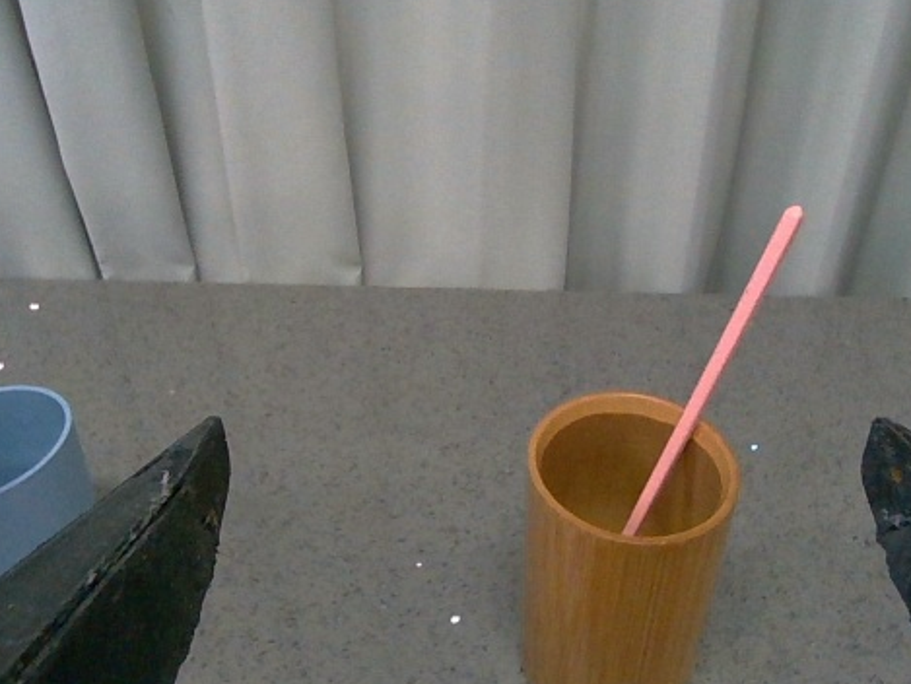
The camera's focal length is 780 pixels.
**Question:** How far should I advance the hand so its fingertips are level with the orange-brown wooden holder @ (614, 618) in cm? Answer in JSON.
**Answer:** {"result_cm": 11.3}

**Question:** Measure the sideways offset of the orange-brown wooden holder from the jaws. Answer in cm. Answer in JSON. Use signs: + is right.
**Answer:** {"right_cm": 4.9}

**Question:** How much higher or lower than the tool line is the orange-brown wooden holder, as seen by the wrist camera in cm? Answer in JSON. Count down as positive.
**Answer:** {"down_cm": 19.8}

